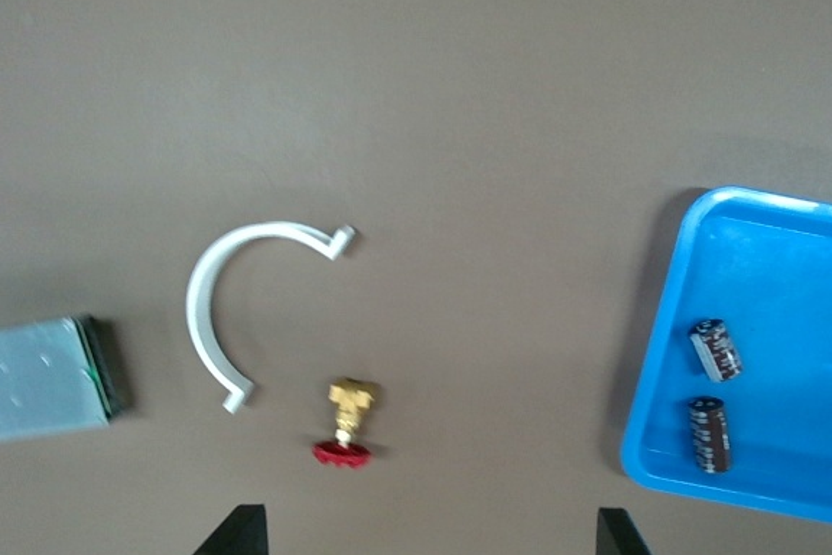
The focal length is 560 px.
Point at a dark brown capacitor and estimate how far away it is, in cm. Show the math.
Position in the image: (708, 409)
Opposite edges: (704, 396), (715, 472)
Apparent size = √((715 − 704)² + (472 − 396)²) = 77 px
Real size ≈ 6.6 cm
Depth = focal length × real size ÷ apparent size = 560 × 6.6 ÷ 77 = 48.0 cm
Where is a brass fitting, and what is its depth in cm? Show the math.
Position in the image: (354, 398)
Opposite edges: (343, 444), (355, 380)
Apparent size = √((355 − 343)² + (444 − 380)²) = 65 px
Real size ≈ 5.8 cm
Depth = focal length × real size ÷ apparent size = 560 × 5.8 ÷ 65 = 50.0 cm
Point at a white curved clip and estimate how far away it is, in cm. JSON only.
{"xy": [213, 260], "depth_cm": 47.6}
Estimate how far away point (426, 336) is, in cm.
50.1
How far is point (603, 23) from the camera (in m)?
0.436
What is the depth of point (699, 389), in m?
0.496
